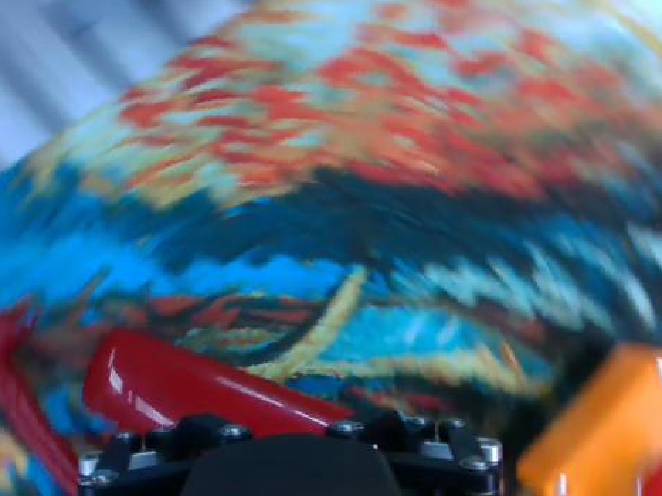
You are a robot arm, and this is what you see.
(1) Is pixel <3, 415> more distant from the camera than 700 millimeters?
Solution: No.
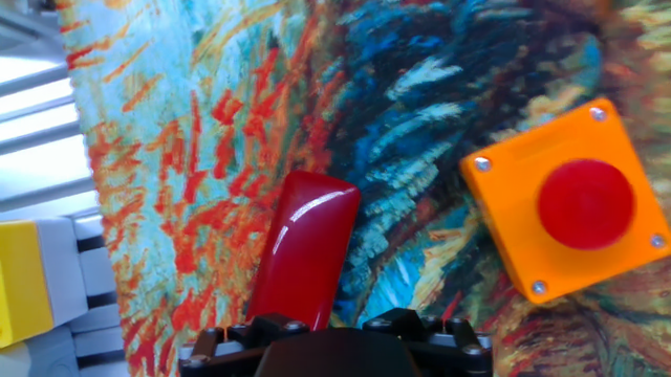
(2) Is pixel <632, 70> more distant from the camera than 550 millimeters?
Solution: No.
